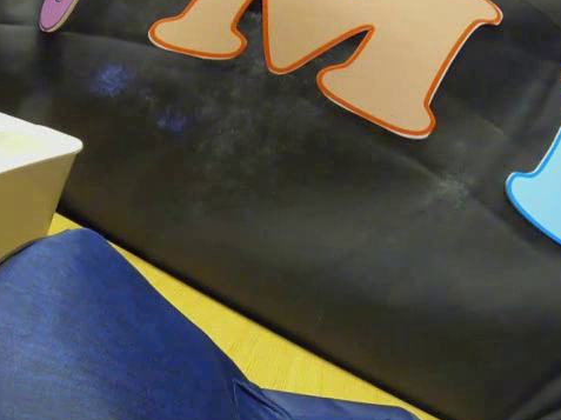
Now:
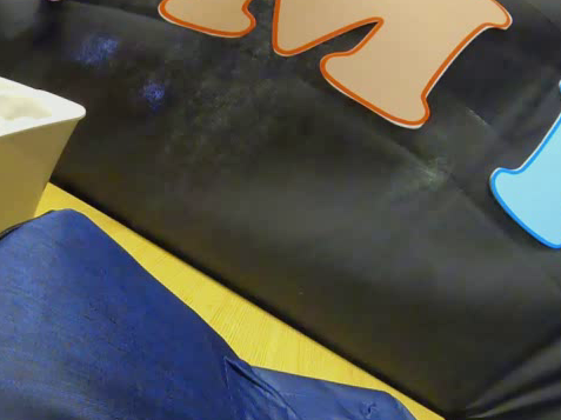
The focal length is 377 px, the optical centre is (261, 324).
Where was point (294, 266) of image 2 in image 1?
[312, 290]
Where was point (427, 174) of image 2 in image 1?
[440, 186]
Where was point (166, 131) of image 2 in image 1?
[172, 160]
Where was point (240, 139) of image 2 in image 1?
[246, 164]
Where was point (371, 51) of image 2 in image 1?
[366, 61]
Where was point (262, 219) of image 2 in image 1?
[276, 244]
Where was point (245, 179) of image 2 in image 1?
[255, 204]
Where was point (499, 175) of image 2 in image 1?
[514, 181]
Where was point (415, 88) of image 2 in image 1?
[417, 96]
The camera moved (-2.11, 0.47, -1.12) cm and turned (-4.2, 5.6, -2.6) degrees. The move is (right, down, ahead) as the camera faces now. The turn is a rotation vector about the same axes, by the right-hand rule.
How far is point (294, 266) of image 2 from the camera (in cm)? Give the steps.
In image 1: (312, 290)
Lens distortion: too large to triangulate
Depth by eye ≈ 47.8 cm
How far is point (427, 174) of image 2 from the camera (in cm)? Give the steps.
In image 1: (440, 186)
Lens distortion: too large to triangulate
Depth by eye ≈ 38.9 cm
